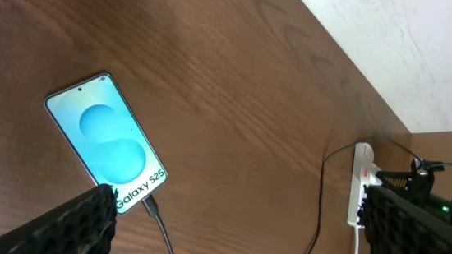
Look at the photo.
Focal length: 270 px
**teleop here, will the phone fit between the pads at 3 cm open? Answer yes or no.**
no

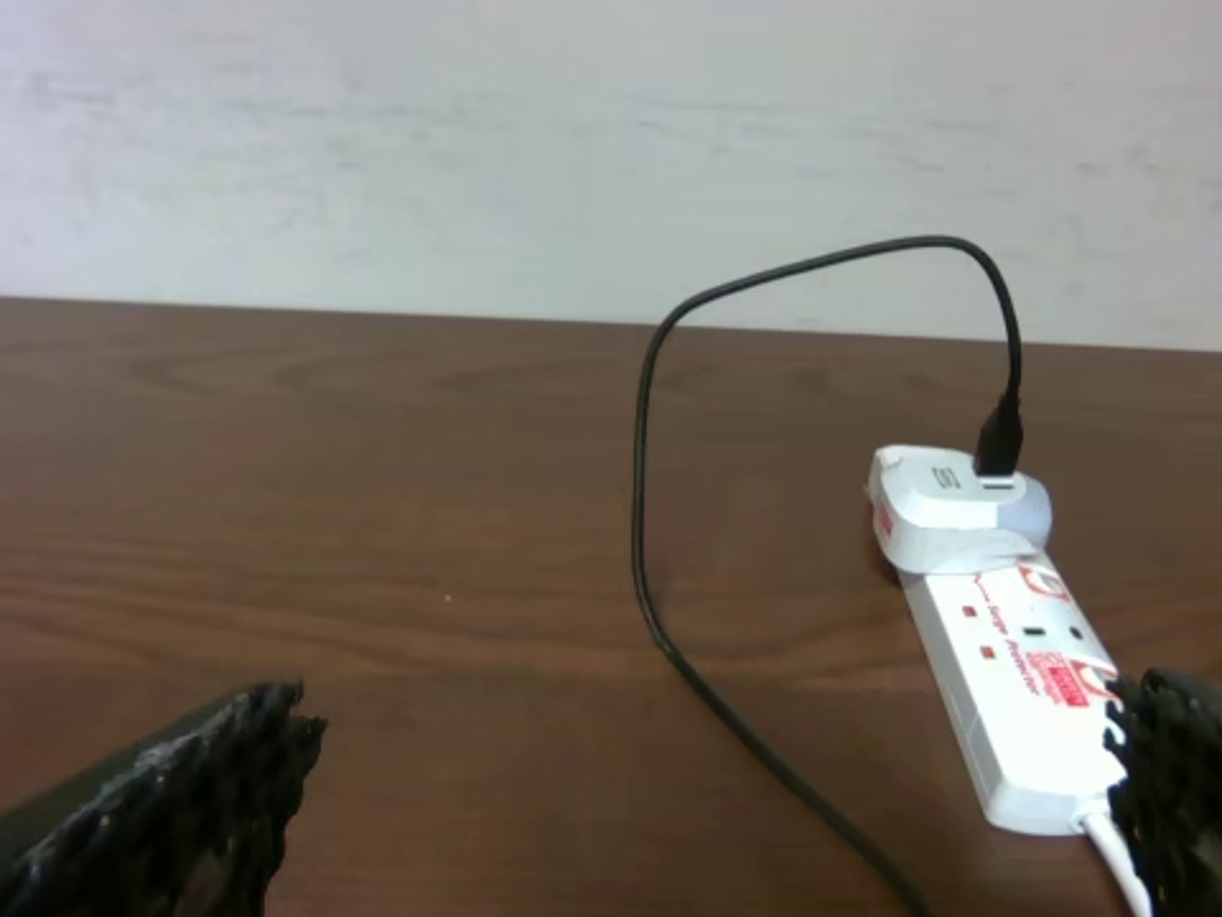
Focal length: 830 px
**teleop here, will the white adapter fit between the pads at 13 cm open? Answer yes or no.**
yes

